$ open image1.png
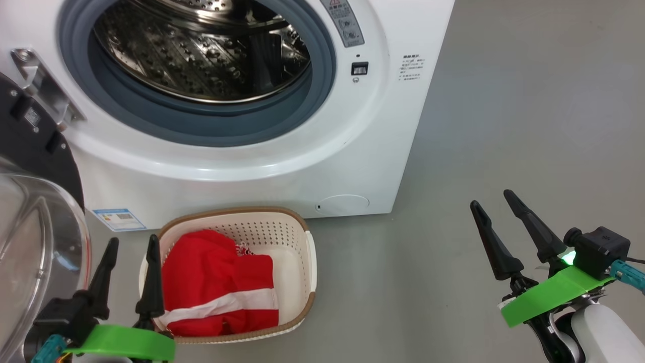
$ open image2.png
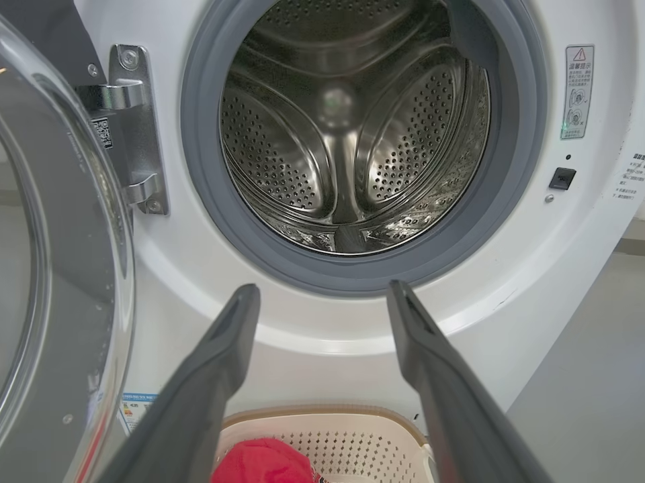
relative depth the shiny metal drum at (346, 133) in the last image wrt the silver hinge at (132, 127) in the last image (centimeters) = 35.6
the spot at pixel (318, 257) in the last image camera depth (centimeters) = 40.1
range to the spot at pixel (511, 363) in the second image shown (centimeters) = 44.6
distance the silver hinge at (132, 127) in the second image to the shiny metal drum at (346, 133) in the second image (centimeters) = 42.3
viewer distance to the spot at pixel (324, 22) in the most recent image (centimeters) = 50.1
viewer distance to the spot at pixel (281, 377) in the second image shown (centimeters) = 42.4
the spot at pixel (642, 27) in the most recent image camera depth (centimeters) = 24.1
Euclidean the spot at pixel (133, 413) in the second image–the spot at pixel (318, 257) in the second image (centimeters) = 32.2
